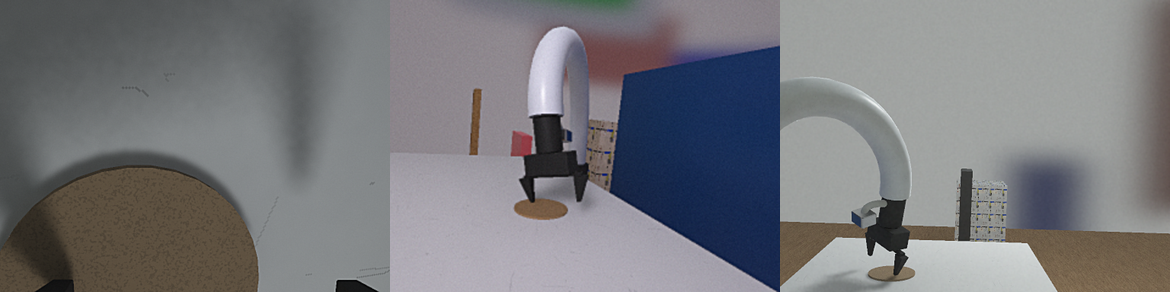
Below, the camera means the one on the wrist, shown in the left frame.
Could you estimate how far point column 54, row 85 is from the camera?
~11 centimeters.

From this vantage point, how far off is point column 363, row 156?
~14 centimeters.

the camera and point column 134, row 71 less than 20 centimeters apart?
Yes.

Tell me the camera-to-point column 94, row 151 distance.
~11 centimeters.

